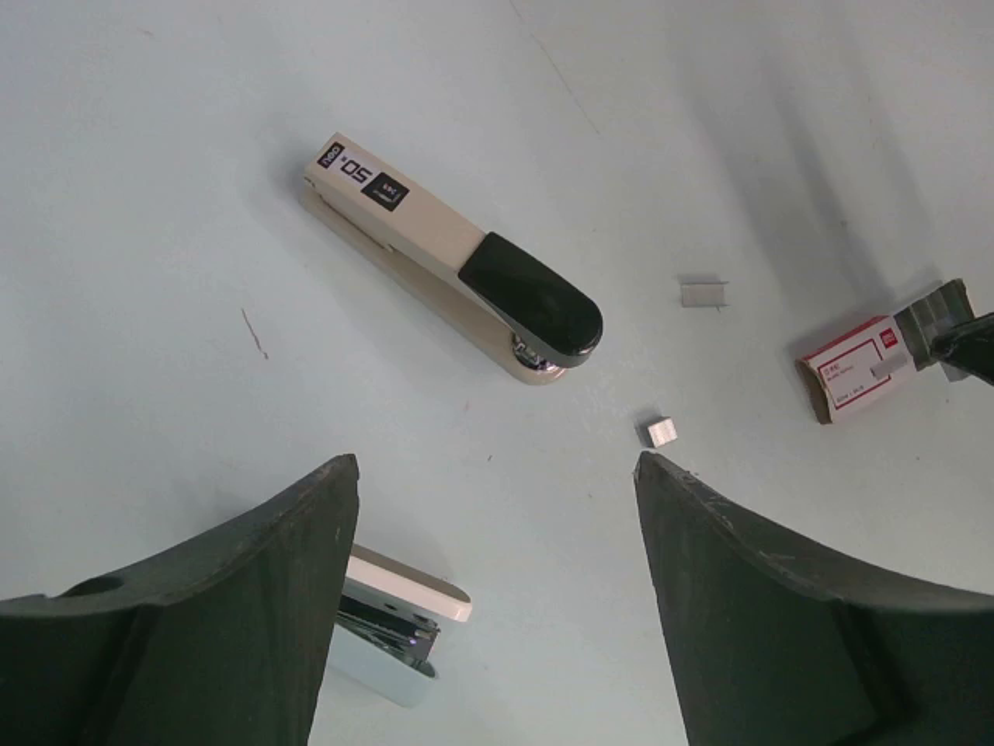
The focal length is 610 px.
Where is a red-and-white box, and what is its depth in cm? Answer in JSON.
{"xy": [861, 366], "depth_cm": 33.3}
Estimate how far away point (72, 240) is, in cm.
25.7
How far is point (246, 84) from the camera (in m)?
0.278
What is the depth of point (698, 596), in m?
0.099
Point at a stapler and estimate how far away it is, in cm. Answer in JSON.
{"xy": [508, 303], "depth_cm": 24.7}
